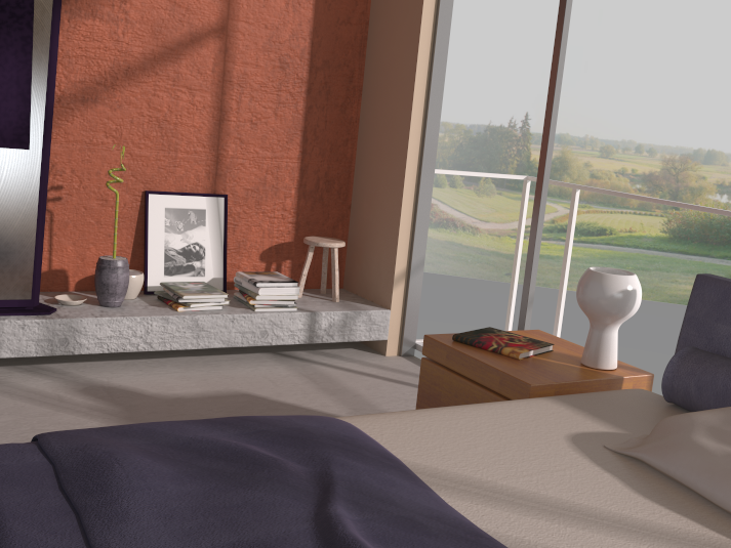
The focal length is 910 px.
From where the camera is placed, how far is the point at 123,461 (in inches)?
72.2

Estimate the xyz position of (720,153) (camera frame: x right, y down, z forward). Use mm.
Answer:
(8223, -2804, 20637)

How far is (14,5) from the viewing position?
13.4ft

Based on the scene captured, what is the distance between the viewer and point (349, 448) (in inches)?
82.1

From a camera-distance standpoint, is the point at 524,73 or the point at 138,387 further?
the point at 524,73

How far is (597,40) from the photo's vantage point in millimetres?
20734

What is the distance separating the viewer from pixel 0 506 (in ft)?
5.52

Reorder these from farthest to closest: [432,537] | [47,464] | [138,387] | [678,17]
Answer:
[678,17] → [138,387] → [47,464] → [432,537]

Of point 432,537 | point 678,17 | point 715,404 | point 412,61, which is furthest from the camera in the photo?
point 678,17

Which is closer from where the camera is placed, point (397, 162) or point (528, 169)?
point (397, 162)

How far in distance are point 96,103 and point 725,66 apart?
1873 centimetres

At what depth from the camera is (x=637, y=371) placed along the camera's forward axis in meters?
3.15

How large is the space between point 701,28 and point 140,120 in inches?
726

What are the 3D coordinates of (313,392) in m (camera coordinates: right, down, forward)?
(-0.25, 0.57, 4.42)

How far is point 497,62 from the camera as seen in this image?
69.6 ft

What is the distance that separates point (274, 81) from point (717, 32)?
58.7ft

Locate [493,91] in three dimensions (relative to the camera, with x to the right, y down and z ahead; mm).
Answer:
(3038, -4326, 21339)

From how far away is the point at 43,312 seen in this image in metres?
4.31

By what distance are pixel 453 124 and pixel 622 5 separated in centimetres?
473

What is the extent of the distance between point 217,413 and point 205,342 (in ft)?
2.33

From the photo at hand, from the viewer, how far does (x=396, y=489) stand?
6.23 ft

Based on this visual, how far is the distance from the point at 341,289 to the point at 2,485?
389 cm

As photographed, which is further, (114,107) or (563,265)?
(563,265)
